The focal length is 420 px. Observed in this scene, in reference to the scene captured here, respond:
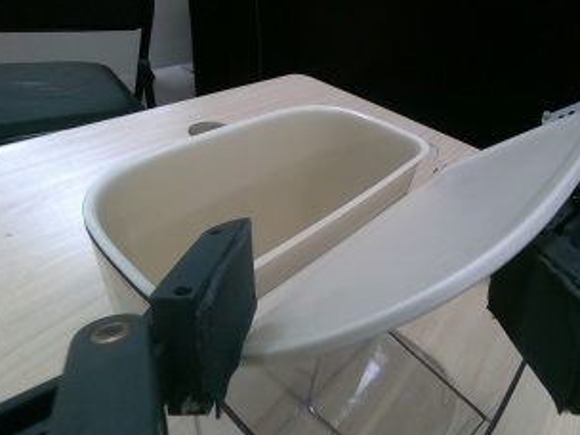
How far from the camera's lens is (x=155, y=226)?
18.4 centimetres

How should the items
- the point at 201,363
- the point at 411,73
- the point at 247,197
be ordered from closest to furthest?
the point at 201,363
the point at 247,197
the point at 411,73

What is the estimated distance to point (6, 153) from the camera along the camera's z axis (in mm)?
419

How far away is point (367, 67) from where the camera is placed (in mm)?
1035

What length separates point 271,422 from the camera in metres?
0.229

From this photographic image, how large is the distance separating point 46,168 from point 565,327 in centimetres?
43.5

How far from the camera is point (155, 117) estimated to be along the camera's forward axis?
50.9 centimetres

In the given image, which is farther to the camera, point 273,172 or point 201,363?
point 273,172

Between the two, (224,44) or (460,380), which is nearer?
(460,380)

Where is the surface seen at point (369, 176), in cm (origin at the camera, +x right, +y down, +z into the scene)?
(4.5, -2.3, 23.0)

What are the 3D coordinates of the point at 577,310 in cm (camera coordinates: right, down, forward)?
(4.9, 1.6, 6.6)

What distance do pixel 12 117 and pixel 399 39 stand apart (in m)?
0.903

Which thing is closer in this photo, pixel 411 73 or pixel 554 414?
pixel 554 414

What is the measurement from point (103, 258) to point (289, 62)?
122.6 cm

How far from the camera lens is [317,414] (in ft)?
0.767

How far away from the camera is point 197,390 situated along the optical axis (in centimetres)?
7.4

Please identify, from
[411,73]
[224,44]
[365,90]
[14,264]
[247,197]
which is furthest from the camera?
[224,44]

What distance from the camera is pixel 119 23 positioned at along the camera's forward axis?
3.295 ft

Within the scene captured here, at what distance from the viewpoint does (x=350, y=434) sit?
0.743ft

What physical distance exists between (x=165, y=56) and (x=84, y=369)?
2.264 metres

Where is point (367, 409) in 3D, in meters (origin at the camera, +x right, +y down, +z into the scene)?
(0.046, 0.113, 0.238)

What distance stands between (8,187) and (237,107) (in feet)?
0.896
